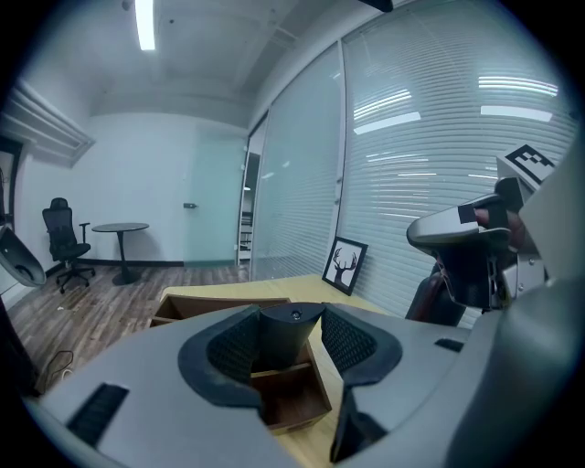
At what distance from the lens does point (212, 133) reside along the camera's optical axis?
1.807 m

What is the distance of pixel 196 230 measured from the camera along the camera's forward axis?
77.71 inches

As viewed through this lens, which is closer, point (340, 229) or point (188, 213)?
point (340, 229)

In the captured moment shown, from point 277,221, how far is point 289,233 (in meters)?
0.199

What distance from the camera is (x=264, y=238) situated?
1.284 m

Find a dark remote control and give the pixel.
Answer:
[284, 340]

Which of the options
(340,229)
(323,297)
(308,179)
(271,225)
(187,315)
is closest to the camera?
(187,315)

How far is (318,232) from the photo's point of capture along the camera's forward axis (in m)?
0.715

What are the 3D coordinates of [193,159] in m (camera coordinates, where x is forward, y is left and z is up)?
(1.744, 1.567, 1.182)

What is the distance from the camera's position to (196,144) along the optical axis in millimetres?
1715

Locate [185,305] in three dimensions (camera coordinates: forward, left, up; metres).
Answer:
(0.166, 0.165, -0.110)

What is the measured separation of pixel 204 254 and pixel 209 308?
236.6 cm

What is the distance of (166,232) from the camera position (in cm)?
172.5

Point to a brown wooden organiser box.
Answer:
(298, 401)

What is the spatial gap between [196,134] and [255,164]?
1.125m

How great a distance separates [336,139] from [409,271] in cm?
66.9

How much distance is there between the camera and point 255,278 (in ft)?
4.963

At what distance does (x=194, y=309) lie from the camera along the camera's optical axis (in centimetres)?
17.3

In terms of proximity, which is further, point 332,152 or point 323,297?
point 332,152
